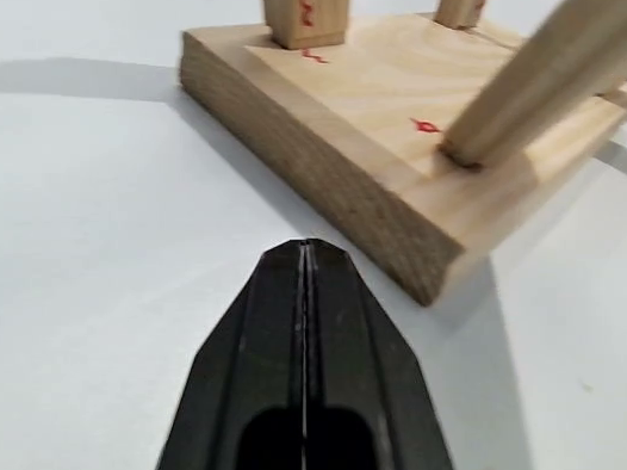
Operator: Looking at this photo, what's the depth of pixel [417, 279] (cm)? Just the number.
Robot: 11
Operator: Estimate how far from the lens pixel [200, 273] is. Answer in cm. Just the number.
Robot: 11
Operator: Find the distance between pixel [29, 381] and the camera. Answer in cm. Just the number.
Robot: 8
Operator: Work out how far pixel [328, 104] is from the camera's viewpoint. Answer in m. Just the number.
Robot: 0.14
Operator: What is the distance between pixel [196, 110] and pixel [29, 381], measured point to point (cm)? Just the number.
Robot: 13
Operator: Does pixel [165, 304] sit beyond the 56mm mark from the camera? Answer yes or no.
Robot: Yes
